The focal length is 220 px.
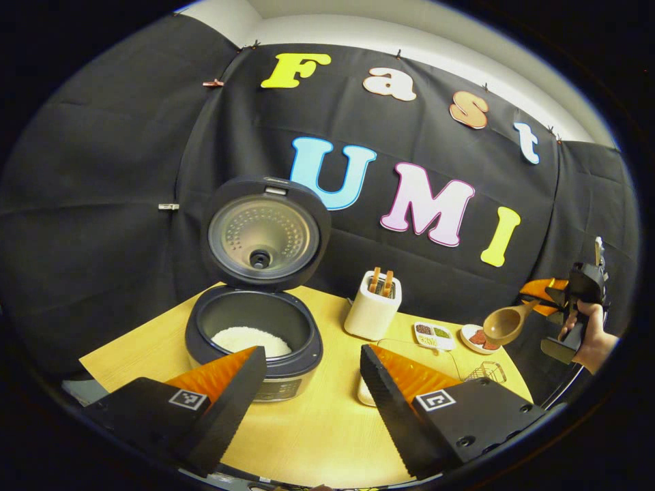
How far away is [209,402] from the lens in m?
0.06

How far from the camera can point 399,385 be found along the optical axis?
0.09m

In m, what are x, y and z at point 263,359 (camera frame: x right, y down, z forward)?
(-0.045, 0.093, 0.131)

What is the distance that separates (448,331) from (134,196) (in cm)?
134.0

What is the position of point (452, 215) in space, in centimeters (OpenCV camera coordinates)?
(49.6, -13.5, 75.9)

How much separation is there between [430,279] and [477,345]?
37.6 cm

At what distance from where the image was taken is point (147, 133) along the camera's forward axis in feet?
1.67

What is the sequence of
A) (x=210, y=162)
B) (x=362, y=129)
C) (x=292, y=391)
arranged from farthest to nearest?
(x=210, y=162), (x=362, y=129), (x=292, y=391)

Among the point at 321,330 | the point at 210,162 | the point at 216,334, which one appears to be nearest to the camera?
the point at 216,334

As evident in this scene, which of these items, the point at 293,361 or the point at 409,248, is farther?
the point at 409,248

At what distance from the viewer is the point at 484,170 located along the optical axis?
68.0 centimetres

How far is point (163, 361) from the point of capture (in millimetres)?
294

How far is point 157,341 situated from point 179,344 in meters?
0.06

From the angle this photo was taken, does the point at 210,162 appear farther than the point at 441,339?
Yes

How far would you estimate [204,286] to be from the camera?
96.6cm

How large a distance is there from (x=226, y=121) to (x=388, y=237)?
927 mm

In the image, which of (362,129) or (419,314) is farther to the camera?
(419,314)

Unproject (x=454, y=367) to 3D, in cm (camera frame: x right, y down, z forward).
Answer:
(39.2, 41.2, 47.5)

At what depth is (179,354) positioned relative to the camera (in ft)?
1.11

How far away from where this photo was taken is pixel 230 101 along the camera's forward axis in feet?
2.41

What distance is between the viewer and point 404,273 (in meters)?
0.84

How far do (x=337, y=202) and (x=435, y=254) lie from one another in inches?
18.17

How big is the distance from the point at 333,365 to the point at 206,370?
1.478ft
